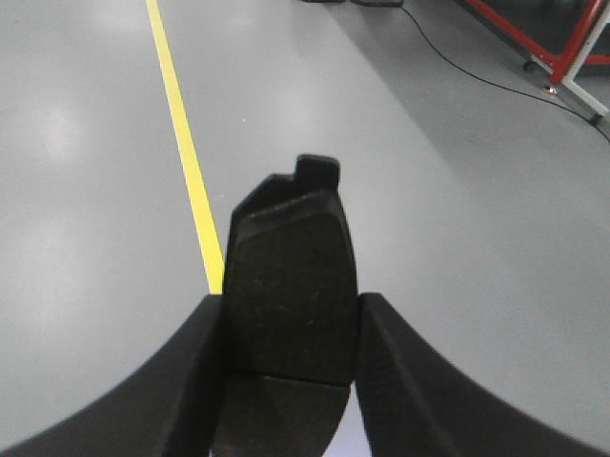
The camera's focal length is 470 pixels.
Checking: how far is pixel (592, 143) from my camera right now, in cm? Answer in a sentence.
Pixel (592, 143) lies at roughly 215.6 centimetres from the camera.
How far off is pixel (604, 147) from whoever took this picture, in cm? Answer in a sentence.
The distance between the lens and pixel (604, 147) is 214.9 centimetres.
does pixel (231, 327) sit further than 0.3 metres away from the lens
no
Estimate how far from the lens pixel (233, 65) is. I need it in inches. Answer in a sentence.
The z-distance from the camera to pixel (233, 65) is 86.9 inches.
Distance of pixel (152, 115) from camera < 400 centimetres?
yes
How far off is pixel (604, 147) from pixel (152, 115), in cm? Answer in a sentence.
Taking depth into account, pixel (152, 115) and pixel (604, 147) are 199.3 centimetres apart.
